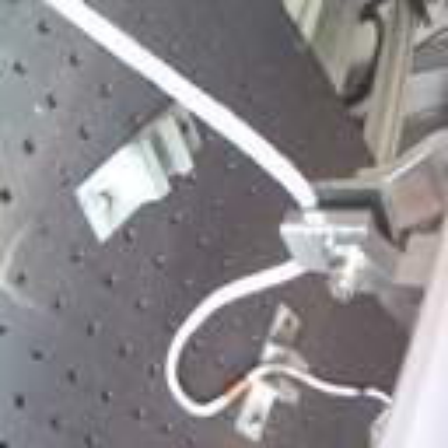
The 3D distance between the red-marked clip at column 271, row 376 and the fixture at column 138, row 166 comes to 6.8 in.
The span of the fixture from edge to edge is 1.4 in.
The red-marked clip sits 11.8 in from the camera.
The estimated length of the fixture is 3.4 in.
